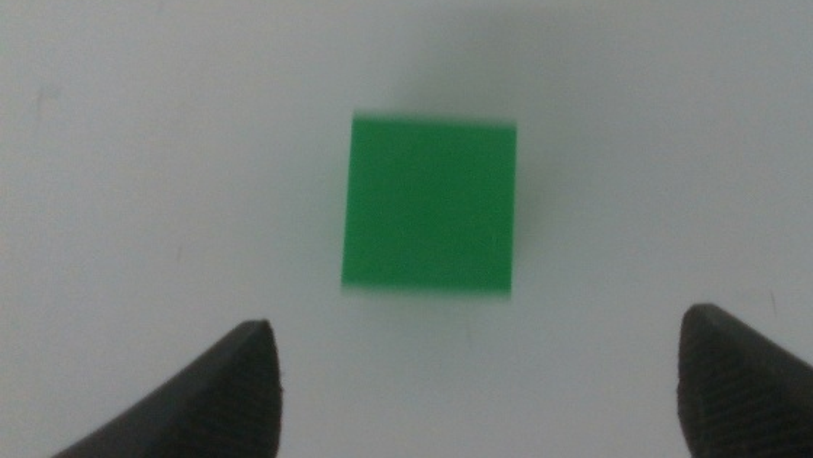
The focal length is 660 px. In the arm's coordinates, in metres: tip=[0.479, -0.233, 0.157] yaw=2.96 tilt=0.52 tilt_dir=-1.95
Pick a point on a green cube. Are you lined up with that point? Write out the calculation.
Green cube: pixel (430, 166)
Where the gripper would land: (442, 331)
Offset right in the image ≈ -0.005 m
Offset up in the image ≈ 0.051 m
Image right, in the arm's axes = (cos(yaw), sin(yaw)) = (cos(2.96), sin(2.96)) = (-0.984, 0.181)
Image up, in the arm's axes = (-sin(yaw), cos(yaw)) = (-0.181, -0.984)
Move = offset right × image right + offset up × image up = -0.005 × (-0.984, 0.181) + 0.051 × (-0.181, -0.984) = (-0.004, -0.051) m
Target = tip + move = (0.479, -0.233) + (-0.004, -0.051) = (0.475, -0.284) m
Length of the move = √((-0.004)² + (-0.051)²) = 0.051 m
Lined up (within 0.02 m)? 0.051 ≥ 0.02, so no
